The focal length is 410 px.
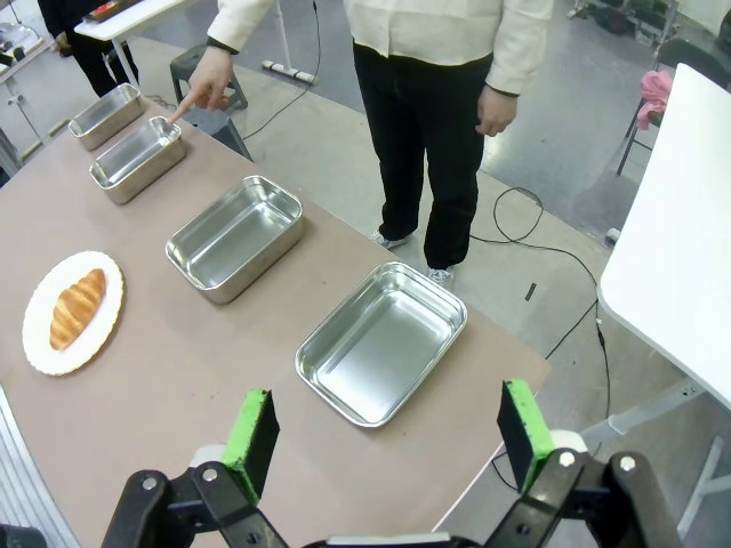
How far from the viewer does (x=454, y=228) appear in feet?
4.295

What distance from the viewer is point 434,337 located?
508 mm

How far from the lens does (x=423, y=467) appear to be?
0.424 m

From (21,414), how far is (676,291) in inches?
41.52

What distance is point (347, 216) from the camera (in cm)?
180.7

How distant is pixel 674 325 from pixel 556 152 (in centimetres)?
176.3

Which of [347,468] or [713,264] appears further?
[713,264]

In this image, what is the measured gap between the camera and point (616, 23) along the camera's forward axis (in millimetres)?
2887

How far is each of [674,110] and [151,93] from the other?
119.91 inches

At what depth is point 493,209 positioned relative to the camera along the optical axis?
1.782 meters

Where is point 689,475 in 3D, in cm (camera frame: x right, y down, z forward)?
(121.4, 72.7, 107.7)

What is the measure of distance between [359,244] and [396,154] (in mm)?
697

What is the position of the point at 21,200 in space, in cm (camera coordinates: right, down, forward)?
(-81.6, -19.4, 71.4)

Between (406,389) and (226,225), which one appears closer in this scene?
(406,389)

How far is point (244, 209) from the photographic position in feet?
2.028

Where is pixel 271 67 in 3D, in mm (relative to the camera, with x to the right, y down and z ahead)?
(-640, -1445, 2472)

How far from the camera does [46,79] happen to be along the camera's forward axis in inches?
114.19

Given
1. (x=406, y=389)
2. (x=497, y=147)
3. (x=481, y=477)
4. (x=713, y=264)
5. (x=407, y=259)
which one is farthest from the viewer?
(x=497, y=147)

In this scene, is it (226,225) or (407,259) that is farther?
(407,259)

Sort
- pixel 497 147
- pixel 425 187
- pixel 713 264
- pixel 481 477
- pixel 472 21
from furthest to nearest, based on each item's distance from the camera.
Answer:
1. pixel 497 147
2. pixel 425 187
3. pixel 481 477
4. pixel 472 21
5. pixel 713 264

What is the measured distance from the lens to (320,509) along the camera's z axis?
0.403 meters

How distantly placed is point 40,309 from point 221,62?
1.761 feet

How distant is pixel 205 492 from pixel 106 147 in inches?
37.31
